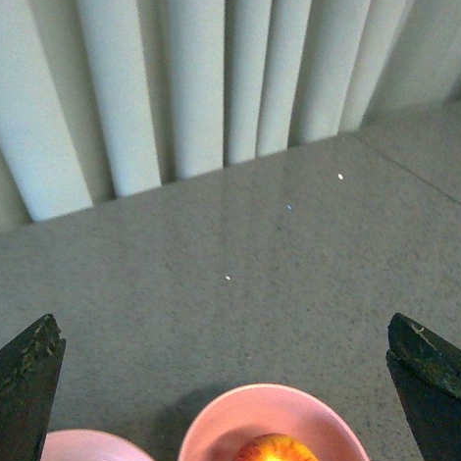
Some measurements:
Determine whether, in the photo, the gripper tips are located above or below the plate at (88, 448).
above

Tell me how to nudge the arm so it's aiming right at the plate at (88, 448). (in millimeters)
80 to the left, 223 down

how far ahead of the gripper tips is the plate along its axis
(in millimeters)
102

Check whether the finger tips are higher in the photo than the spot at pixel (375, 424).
yes

